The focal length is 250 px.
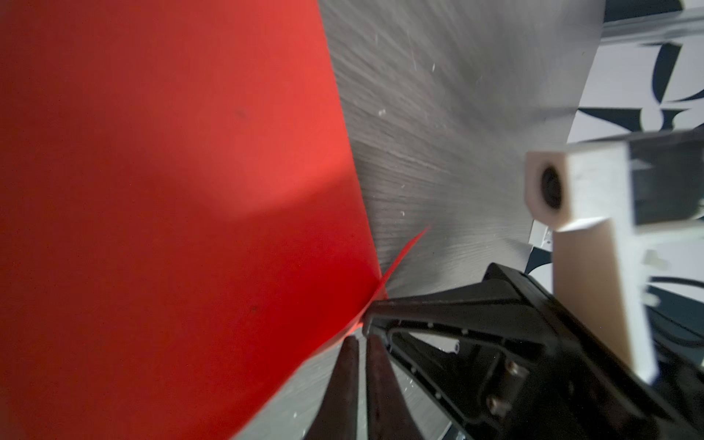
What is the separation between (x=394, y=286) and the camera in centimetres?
15.0

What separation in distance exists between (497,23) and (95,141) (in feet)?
0.667

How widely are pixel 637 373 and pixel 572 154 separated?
0.075 metres

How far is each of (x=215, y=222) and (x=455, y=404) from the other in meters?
0.126

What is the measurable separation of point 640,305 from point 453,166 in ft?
0.342

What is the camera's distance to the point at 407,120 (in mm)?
117

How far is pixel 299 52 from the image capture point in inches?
2.74

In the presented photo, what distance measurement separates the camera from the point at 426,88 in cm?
12.1

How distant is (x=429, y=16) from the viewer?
10.8 cm

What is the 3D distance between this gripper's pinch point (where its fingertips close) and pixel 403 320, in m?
0.033

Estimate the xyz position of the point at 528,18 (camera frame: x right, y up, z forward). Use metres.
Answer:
(0.133, 0.142, 0.193)

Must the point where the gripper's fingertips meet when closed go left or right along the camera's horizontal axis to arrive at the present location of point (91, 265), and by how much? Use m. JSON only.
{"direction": "left", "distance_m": 0.055}

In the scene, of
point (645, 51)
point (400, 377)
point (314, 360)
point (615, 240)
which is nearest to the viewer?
point (615, 240)

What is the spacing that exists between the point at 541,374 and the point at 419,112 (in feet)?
0.385

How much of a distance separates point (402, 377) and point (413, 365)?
91 millimetres

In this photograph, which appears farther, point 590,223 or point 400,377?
point 400,377

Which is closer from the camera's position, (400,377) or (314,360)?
(314,360)

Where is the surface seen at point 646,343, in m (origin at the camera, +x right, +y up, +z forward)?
(0.102, -0.044, 0.087)

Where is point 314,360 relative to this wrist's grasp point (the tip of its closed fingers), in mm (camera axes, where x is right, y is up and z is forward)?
(-20, -14, 19)

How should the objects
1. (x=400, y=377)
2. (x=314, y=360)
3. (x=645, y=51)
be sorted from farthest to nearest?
(x=645, y=51), (x=400, y=377), (x=314, y=360)

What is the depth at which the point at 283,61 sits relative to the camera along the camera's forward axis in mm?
66

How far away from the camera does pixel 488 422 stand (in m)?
0.108

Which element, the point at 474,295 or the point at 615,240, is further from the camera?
the point at 474,295

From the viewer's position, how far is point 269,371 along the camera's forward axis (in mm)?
92

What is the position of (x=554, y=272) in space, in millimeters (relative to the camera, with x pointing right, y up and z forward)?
(99, -30, 125)

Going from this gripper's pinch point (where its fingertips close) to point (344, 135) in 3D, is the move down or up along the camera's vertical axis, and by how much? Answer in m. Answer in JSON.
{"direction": "up", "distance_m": 0.077}

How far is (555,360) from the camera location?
0.096m
